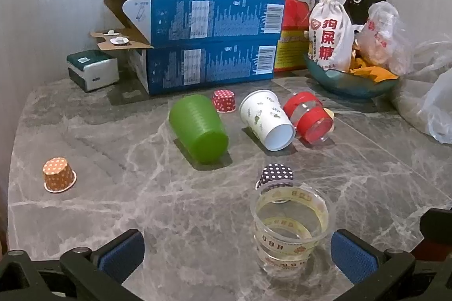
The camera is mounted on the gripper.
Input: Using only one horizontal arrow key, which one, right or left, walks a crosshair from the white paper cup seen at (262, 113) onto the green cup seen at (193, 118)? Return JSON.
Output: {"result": "left"}
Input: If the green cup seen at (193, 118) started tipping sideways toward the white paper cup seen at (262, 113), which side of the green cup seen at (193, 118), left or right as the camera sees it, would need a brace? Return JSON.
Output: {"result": "right"}
